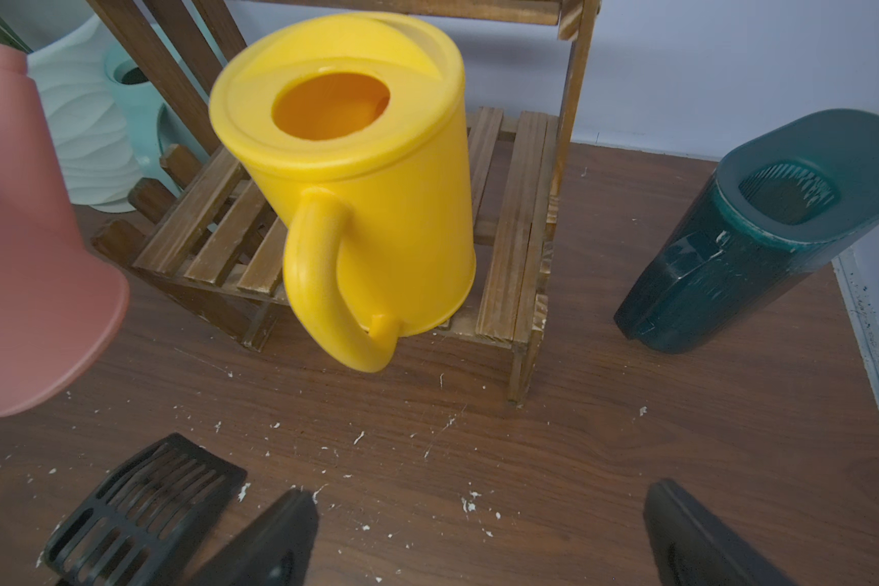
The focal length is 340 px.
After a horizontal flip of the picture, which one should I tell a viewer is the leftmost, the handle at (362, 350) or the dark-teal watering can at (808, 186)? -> the dark-teal watering can
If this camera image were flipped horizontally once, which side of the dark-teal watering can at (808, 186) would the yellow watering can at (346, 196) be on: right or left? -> right
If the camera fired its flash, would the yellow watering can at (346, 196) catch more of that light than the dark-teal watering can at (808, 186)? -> yes
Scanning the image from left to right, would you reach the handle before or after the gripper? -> before
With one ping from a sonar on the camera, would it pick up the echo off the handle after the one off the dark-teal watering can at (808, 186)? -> no
